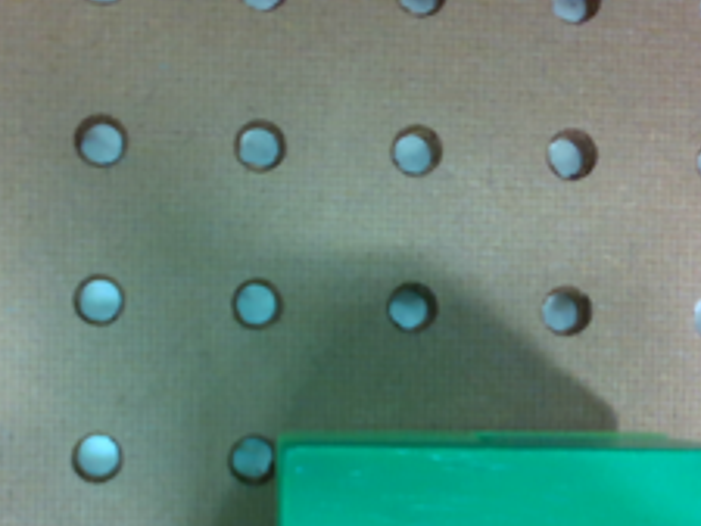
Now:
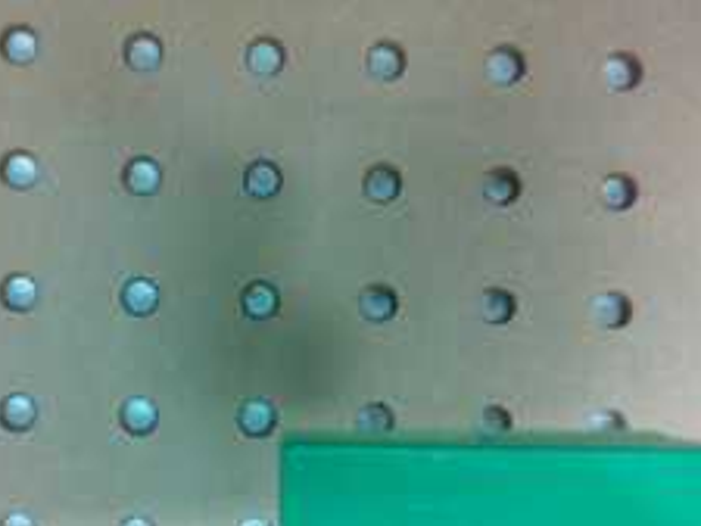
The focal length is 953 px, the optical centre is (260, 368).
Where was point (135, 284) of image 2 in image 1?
[92, 284]
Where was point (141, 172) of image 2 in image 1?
[100, 137]
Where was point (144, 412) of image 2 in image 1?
[104, 451]
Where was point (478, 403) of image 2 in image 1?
hidden
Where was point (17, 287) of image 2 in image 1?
out of view
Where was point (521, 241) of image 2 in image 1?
[597, 226]
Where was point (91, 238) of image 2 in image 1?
[34, 222]
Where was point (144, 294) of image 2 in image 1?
[105, 296]
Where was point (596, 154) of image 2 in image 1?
[692, 114]
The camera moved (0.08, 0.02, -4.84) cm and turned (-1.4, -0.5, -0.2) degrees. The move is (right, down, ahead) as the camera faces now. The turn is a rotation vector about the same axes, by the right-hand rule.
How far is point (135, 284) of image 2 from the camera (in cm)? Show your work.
In image 1: (92, 284)
Lens distortion: small
Corrected for the turn = (92, 284) rotated by (1.4, 0.5, 0.2) degrees = (100, 260)
Parallax in x = 100 - 135 = -35 px
Pixels from centre = 100 - 260 = -160 px
Depth = (focal length * move right - pixels from centre * move ahead) / parallax = (953 * 0.08 - (-160) * (-4.84)) / (-35) = (76.24 - 774.4) / (-35) = -698.16 / (-35) = 19.9 cm
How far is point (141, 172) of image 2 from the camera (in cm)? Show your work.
In image 1: (100, 137)
Lens distortion: small
Corrected for the turn = (100, 137) rotated by (1.4, 0.5, 0.2) degrees = (108, 112)
Parallax in y = 112 - 172 = -60 px
Pixels from centre = 112 - 368 = -256 px
Depth = (focal length * move down - pixels from centre * move ahead) / parallax = (953 * 0.02 - (-256) * (-4.84)) / (-60) = (19.06 - 1239.04) / (-60) = -1219.98 / (-60) = 20.3 cm
